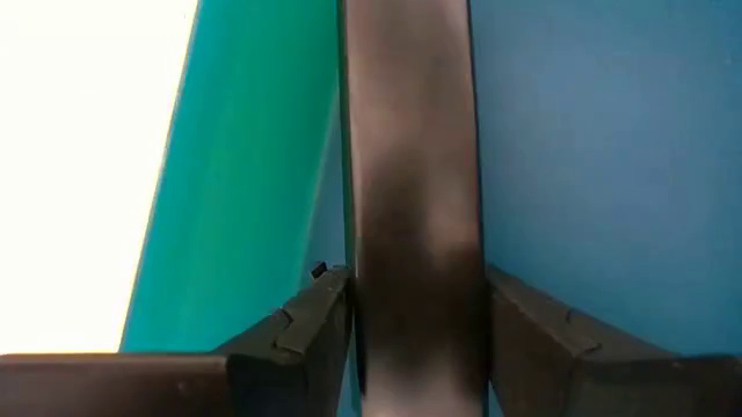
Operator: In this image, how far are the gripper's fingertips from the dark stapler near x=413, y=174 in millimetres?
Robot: 34 mm
